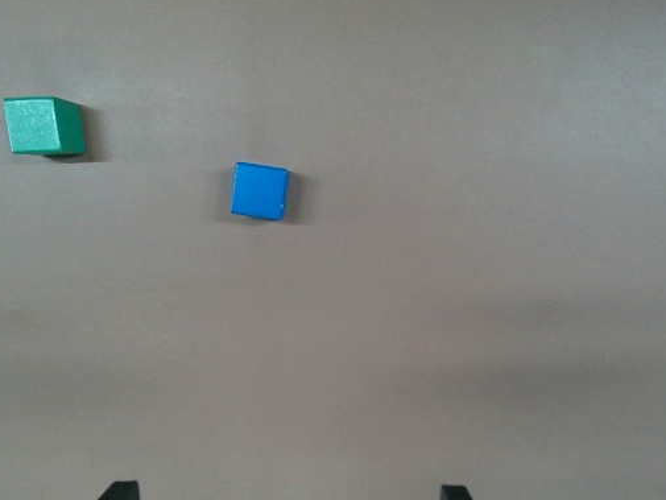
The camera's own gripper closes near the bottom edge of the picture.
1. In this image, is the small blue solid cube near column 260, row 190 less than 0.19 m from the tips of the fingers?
No
